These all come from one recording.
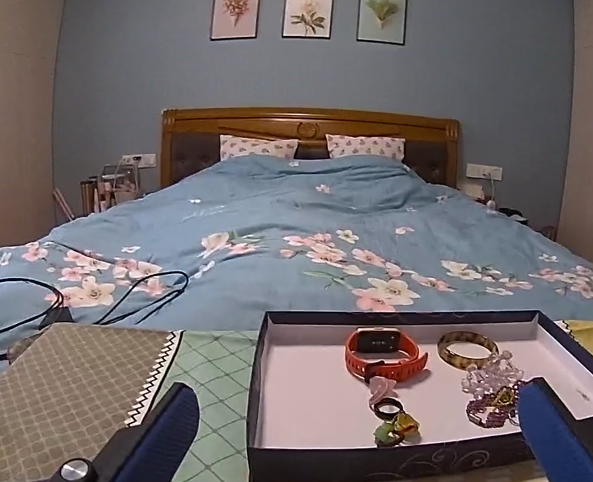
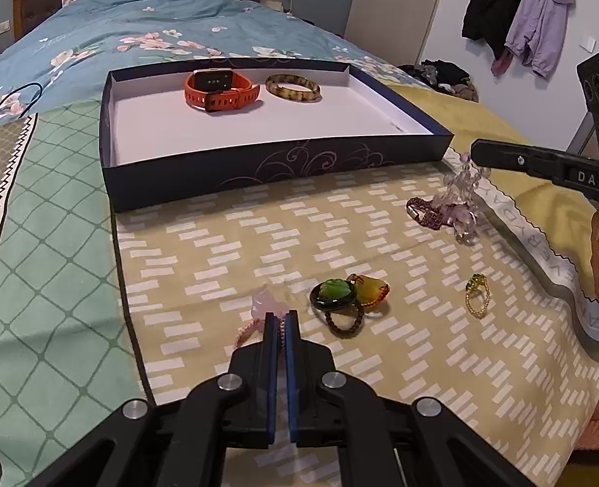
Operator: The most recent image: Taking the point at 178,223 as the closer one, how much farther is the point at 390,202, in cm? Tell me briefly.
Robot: 5.4 centimetres farther.
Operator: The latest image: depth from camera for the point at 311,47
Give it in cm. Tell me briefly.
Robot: About 90.0 centimetres.
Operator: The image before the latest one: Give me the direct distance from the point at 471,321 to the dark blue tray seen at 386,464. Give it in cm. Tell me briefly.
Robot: Best guess: 22.7 centimetres.
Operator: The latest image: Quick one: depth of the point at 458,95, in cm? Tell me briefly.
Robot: 143.1 centimetres from the camera.
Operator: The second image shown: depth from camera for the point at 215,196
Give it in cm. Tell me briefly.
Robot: Roughly 18.2 centimetres.
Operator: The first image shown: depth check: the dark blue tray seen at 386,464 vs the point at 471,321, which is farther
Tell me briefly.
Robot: It's the point at 471,321.
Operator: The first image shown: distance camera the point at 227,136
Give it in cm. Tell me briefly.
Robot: Estimated at 225.9 centimetres.
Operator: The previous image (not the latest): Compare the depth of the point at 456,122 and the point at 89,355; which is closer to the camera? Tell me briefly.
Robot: the point at 89,355
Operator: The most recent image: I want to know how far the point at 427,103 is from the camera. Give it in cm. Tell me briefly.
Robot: 41.4 centimetres or so.
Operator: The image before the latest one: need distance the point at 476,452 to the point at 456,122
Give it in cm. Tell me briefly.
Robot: About 240.0 centimetres apart.
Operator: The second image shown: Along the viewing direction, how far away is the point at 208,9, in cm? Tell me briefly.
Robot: 122.9 centimetres from the camera.
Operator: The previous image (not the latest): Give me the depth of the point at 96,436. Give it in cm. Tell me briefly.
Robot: The camera is 23.8 centimetres from the point at 96,436.
